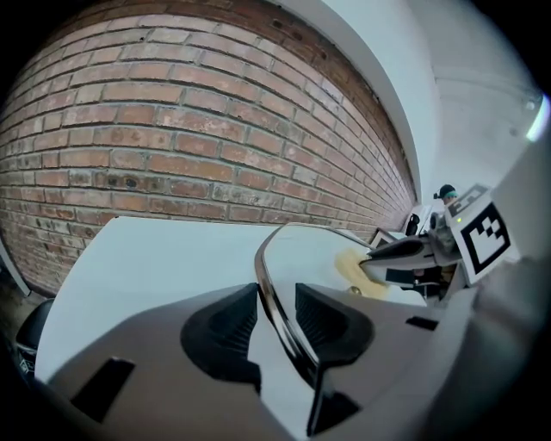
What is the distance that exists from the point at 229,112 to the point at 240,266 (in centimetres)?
36.8

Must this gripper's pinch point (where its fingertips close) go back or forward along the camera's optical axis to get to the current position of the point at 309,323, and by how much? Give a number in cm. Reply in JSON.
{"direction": "back", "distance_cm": 3.6}

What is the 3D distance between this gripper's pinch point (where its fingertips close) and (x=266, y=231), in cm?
20.2

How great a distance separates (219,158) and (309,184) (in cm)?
33.7

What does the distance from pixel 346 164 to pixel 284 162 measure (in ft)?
1.084

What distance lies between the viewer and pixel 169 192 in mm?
297

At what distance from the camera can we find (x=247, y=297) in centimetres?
8.1

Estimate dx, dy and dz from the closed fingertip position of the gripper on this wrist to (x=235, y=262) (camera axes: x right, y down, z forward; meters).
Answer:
(-0.071, 0.014, 0.090)

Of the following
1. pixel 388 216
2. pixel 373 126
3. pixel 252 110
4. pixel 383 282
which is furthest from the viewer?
pixel 388 216

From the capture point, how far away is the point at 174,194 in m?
0.306

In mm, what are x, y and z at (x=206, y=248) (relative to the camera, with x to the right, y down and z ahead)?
(-115, 47, 204)

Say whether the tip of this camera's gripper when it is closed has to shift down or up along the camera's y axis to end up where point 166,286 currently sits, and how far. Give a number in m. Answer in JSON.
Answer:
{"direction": "down", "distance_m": 0.026}

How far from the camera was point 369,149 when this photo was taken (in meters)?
0.556

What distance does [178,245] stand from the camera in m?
0.183

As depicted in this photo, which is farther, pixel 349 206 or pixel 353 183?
pixel 349 206

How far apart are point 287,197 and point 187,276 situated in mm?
402

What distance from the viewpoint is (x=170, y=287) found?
12.2 cm

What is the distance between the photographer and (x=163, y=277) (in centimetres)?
12.8

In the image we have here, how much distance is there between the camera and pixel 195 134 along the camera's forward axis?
0.865 feet

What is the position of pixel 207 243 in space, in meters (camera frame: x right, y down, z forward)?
(-0.118, 0.041, 0.216)

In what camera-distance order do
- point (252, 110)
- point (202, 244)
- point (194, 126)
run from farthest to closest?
point (252, 110) > point (194, 126) > point (202, 244)

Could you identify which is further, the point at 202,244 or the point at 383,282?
the point at 202,244

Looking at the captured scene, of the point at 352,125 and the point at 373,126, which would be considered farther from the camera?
the point at 373,126

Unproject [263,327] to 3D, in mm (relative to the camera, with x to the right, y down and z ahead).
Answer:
(-13, 125, 126)

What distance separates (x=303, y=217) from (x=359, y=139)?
46.6 centimetres

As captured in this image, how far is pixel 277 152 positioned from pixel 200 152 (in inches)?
8.88

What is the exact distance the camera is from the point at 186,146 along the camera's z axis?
0.880ft
